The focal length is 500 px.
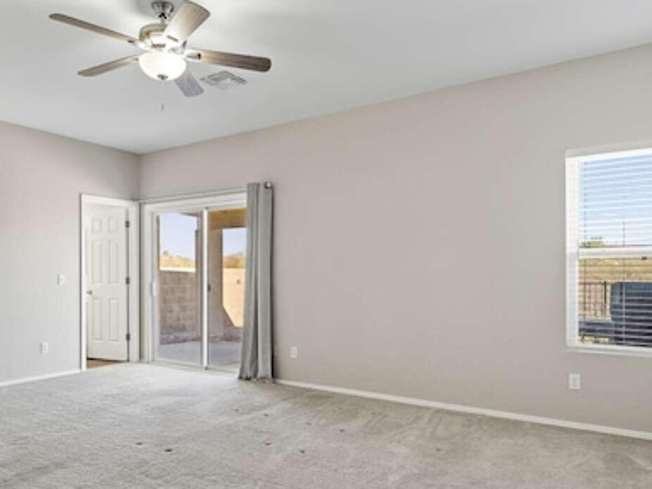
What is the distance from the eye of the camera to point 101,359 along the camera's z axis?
22.4ft

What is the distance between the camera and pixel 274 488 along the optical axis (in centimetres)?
270

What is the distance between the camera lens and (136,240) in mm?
6777

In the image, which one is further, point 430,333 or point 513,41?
point 430,333

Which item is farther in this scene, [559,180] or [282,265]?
[282,265]

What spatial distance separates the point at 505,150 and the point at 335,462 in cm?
287

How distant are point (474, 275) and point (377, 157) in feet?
4.85

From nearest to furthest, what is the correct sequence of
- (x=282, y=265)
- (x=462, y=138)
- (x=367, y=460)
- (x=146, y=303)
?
1. (x=367, y=460)
2. (x=462, y=138)
3. (x=282, y=265)
4. (x=146, y=303)

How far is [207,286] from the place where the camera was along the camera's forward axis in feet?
20.7

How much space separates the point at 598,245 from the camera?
13.3 ft

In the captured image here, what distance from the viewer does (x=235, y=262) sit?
6312mm

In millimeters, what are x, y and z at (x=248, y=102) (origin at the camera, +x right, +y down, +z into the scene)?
(-760, -1347, 4923)

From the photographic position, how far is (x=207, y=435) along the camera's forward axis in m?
3.57

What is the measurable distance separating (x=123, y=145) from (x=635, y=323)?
582 cm

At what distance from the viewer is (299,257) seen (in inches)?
214

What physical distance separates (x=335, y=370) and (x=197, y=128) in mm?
3102

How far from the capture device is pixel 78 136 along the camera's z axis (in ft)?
19.5

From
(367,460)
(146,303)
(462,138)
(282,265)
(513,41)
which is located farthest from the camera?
(146,303)

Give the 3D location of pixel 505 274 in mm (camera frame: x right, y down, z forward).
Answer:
(1471, 262, 4305)

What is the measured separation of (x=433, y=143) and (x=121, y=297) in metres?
4.59

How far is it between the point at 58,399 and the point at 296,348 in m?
2.41

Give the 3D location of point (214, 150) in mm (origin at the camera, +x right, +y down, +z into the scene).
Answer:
(-1380, -1137, 6184)

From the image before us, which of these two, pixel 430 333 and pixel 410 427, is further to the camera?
pixel 430 333
